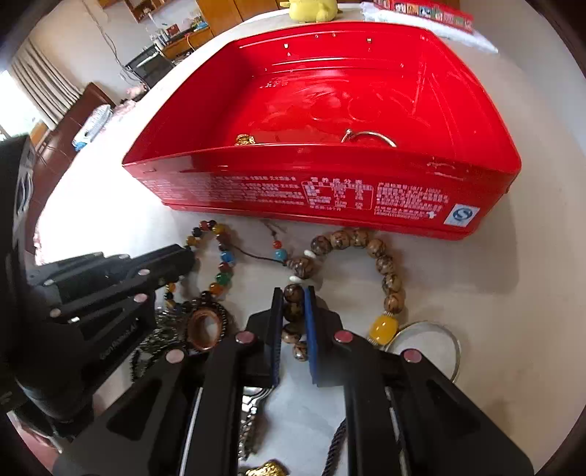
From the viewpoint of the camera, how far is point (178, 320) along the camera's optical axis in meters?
0.134

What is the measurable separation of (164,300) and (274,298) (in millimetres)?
98

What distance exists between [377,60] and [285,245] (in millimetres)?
248

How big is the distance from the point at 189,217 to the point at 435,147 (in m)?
0.210

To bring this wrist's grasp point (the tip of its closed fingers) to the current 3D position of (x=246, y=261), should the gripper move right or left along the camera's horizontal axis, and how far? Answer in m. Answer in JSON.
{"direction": "left", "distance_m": 0.032}

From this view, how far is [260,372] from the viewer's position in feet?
0.214

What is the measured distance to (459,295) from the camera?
0.102 m

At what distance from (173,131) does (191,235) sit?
10.1 centimetres

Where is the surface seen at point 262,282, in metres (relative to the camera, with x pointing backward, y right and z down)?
(-0.135, -0.019, 0.026)

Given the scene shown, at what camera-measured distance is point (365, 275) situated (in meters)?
0.122

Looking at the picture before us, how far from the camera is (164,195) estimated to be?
0.507 ft

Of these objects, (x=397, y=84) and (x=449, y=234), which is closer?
(x=449, y=234)

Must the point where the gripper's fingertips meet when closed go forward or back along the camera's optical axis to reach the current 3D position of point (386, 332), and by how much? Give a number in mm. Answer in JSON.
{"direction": "back", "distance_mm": 31}

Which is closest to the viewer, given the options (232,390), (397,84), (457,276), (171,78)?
(232,390)

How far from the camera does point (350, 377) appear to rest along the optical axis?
58 mm

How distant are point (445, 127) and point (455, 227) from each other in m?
0.113

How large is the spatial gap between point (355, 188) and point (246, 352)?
0.082 m

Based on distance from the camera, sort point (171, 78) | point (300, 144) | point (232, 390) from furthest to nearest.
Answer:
point (171, 78) → point (300, 144) → point (232, 390)

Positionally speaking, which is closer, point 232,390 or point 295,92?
point 232,390

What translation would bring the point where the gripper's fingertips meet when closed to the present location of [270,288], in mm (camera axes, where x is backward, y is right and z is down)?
(-3, -15, -7)

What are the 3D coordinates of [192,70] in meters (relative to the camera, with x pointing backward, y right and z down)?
(-0.362, -0.231, -0.385)

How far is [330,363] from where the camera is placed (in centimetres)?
6.9

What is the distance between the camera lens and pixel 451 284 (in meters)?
0.106

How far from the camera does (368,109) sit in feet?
0.576

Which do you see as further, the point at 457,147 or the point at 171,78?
the point at 171,78

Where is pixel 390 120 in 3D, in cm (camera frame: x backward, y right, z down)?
(-16.4, 8.5, -10.6)

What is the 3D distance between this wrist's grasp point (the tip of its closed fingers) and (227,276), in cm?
4.8
